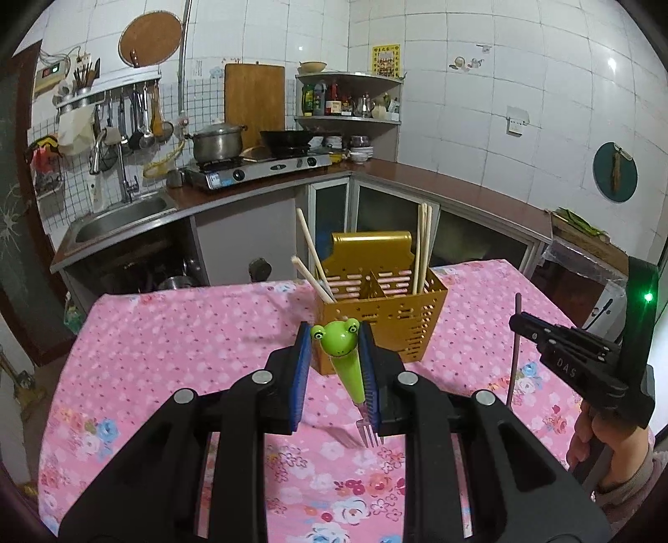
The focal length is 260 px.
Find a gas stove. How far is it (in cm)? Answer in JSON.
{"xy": [207, 176], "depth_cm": 91.0}
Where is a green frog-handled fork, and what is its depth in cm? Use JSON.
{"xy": [337, 338], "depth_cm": 11.7}
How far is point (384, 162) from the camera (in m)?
1.737
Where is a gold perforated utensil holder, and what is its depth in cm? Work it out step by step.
Pixel: (367, 268)
Opposite edges: (322, 264), (440, 311)
Apparent span = sqrt((440 - 322)**2 + (311 - 264)**2) = 127 px
True span ~ 16.1 cm
Depth = focal length * true span / apparent span = 260 * 16.1 / 127 = 33.0 cm
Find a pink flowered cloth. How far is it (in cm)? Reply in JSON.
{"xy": [142, 347], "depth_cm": 31.8}
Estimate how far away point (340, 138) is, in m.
1.748
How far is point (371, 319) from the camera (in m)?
0.285
